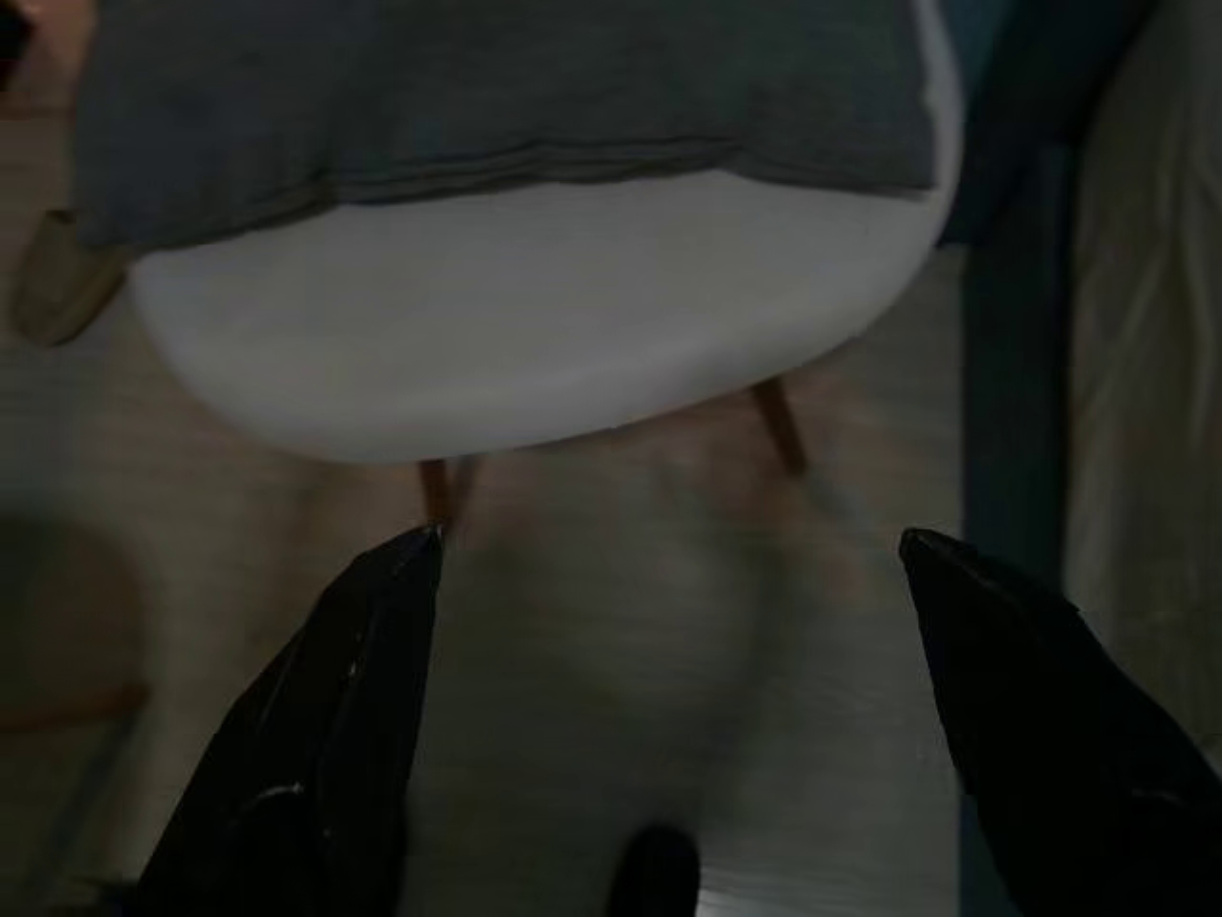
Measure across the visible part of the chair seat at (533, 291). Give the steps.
Real size ≈ 38.8 cm
Edges: (206, 401), (959, 150)
Size in the image = √((959 - 206)² + (401 - 150)²) = 794 px
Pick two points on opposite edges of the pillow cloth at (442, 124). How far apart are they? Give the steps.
Real size ≈ 38.4 cm
Edges: (77, 124), (930, 124)
Size in the image = 930 - 77 = 853 px
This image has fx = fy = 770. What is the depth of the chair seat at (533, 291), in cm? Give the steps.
Depth = focal length × real size / size in the image = 770 × 38.8 / 794 = 37.6 cm
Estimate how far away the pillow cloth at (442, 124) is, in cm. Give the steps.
Depth = focal length × real size / size in the image = 770 × 38.4 / 853 = 34.7 cm
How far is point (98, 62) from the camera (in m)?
0.34
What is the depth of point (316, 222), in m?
0.41
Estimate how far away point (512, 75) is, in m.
0.33
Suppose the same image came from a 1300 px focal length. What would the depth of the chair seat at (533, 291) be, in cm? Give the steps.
Depth = focal length × real size / size in the image = 1300 × 38.8 / 794 = 63.5 cm
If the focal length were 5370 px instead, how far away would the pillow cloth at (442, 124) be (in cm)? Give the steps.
Depth = focal length × real size / size in the image = 5370 × 38.4 / 853 = 241.7 cm
